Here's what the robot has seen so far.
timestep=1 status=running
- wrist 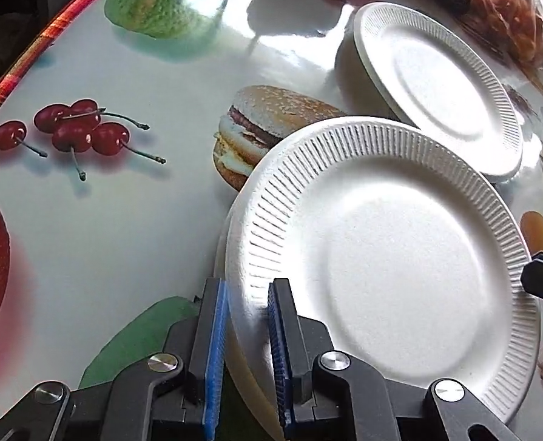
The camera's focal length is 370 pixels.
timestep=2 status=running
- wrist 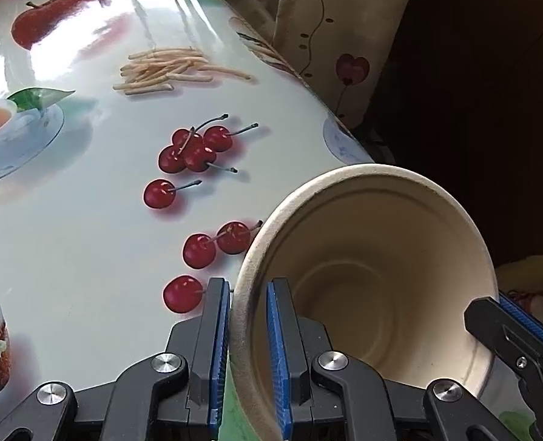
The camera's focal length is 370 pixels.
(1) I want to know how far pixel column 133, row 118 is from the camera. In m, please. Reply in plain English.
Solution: The distance between the lens and pixel column 133, row 118 is 0.215 meters.
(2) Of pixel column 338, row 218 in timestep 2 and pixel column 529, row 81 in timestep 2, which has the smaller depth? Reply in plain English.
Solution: Of pixel column 338, row 218 in timestep 2 and pixel column 529, row 81 in timestep 2, the lower depth value goes to pixel column 338, row 218 in timestep 2.
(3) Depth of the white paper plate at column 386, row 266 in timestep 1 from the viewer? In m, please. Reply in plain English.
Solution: From the lens, the white paper plate at column 386, row 266 in timestep 1 is about 0.165 meters away.
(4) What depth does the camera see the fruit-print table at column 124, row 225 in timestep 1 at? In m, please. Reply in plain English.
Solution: The fruit-print table at column 124, row 225 in timestep 1 has a depth from the camera of 0.147 meters.
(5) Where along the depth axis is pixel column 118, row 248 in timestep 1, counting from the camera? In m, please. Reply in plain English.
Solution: Measured from the camera, pixel column 118, row 248 in timestep 1 is 0.142 meters away.
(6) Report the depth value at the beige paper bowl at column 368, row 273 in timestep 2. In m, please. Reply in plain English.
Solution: The camera sees the beige paper bowl at column 368, row 273 in timestep 2 at a depth of 0.184 meters.
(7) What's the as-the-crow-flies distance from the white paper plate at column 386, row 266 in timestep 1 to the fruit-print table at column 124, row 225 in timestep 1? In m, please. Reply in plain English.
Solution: The distance separating the white paper plate at column 386, row 266 in timestep 1 and the fruit-print table at column 124, row 225 in timestep 1 is roughly 0.116 meters.
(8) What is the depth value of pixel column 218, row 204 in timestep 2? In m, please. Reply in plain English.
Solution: The estimated depth of pixel column 218, row 204 in timestep 2 from the camera is 0.208 meters.
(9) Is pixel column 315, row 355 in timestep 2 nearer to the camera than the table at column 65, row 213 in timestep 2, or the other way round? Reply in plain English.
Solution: Between pixel column 315, row 355 in timestep 2 and the table at column 65, row 213 in timestep 2, the nearer to the camera turns out to be pixel column 315, row 355 in timestep 2.
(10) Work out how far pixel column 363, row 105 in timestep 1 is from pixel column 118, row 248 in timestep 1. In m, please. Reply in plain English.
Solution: Going straight from pixel column 363, row 105 in timestep 1 to pixel column 118, row 248 in timestep 1 covers 0.170 meters.
